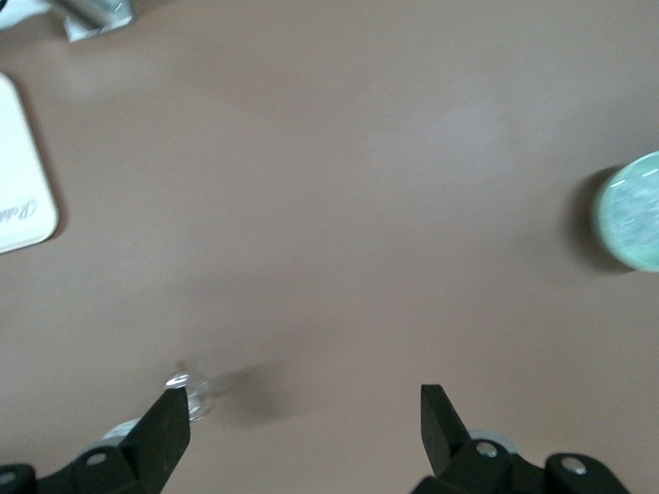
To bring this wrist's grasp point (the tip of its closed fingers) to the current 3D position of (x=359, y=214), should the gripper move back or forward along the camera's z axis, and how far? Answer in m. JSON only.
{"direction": "forward", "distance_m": 0.343}

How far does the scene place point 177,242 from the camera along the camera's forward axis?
51.8cm

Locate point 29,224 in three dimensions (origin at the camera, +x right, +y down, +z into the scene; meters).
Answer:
(-0.397, -0.031, 0.518)

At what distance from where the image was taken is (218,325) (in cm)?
52.8

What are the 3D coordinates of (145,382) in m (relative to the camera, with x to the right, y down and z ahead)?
(-0.254, 0.182, 0.539)

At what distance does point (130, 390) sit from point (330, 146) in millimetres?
425

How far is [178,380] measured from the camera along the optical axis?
53.6cm

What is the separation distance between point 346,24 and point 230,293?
36.8 cm

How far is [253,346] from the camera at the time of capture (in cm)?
52.9

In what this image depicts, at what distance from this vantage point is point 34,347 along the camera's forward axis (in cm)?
54.0

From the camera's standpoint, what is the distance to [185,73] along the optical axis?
0.49 meters

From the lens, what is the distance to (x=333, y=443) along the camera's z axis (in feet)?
1.77

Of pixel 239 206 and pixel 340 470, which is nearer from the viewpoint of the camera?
pixel 239 206

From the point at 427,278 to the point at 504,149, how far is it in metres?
0.19

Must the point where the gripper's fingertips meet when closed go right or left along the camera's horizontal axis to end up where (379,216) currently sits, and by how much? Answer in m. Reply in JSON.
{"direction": "right", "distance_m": 0.071}

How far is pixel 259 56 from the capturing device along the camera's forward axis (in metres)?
0.49

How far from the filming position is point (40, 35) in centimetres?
49.5

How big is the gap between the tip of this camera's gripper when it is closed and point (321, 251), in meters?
0.35

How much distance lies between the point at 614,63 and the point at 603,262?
9.61 inches

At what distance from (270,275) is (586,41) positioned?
48.3 cm

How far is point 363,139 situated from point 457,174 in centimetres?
12.5

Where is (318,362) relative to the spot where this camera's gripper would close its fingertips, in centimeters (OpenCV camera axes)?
(-0.7, 9.2, 36.5)

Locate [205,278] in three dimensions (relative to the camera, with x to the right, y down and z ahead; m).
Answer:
(-0.166, 0.039, 0.522)

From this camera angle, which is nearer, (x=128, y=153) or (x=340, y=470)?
(x=128, y=153)
